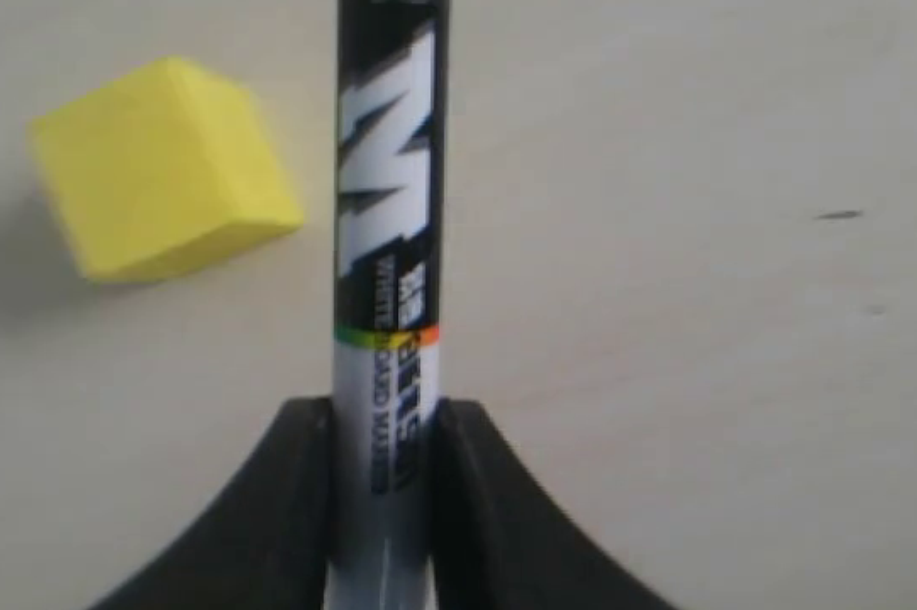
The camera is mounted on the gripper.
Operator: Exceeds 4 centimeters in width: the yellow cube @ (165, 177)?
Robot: yes
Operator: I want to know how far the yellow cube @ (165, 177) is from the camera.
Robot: approximately 27.5 centimeters
